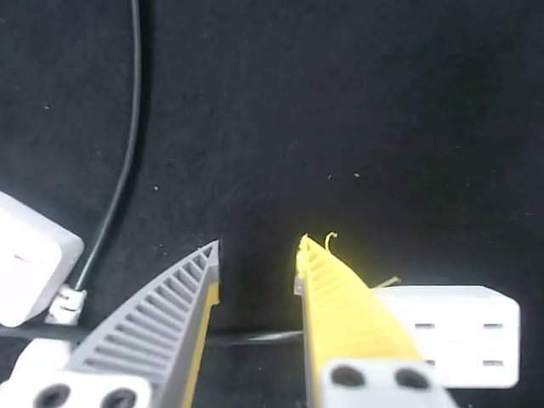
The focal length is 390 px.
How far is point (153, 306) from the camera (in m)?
0.096
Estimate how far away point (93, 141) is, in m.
0.137
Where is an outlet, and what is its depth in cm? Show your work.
Position in the image: (450, 331)
Opposite edges: (449, 286), (449, 388)
Size in pixels = 388 - 286 = 102 px
True size: about 3.1 cm
Distance = focal length * true size / size in pixels = 390 * 3.1 / 102 = 11.9 cm
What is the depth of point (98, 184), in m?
0.137
